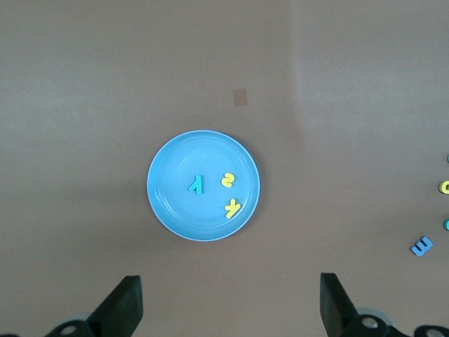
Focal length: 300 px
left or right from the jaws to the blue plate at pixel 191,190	left
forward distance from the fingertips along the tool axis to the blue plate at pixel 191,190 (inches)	15
